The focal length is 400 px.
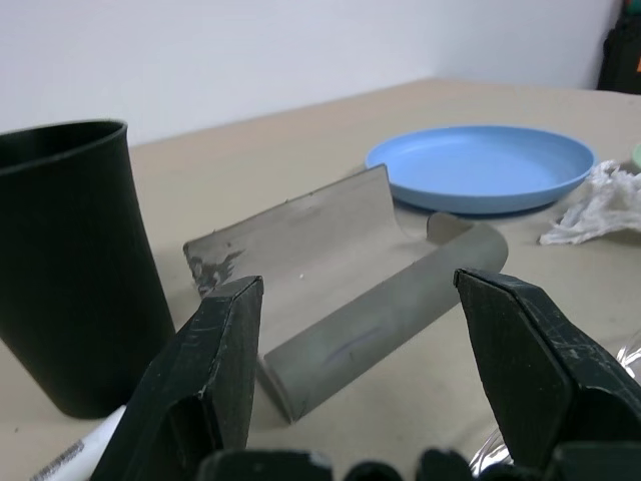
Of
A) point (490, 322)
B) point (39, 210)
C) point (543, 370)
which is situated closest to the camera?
point (543, 370)

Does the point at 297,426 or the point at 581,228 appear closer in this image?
the point at 297,426

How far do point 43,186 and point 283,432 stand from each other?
0.416 feet

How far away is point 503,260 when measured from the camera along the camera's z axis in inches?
9.10

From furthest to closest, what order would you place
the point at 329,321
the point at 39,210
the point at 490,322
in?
the point at 329,321
the point at 39,210
the point at 490,322

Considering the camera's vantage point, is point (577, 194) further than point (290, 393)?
Yes

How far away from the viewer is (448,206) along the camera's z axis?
303 mm

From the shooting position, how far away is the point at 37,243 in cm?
13.6

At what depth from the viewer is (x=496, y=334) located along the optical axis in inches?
3.28

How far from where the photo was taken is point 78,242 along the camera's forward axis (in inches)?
5.64

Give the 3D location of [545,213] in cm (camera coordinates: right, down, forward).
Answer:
(16.7, -2.1, 29.3)

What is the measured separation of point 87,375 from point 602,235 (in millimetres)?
310

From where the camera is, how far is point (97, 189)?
0.468ft

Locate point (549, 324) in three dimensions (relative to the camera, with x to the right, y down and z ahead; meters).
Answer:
(0.040, 0.015, 0.070)

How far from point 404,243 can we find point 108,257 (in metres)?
0.186

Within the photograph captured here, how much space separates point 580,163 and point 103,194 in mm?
359

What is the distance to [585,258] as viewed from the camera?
240mm

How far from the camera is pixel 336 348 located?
17.0cm

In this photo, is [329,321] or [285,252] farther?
[285,252]

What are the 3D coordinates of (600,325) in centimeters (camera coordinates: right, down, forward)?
(13.6, 4.1, 19.1)

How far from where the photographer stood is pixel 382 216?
0.944 feet

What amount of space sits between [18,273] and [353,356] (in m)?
0.133

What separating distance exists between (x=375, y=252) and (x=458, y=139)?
256 millimetres
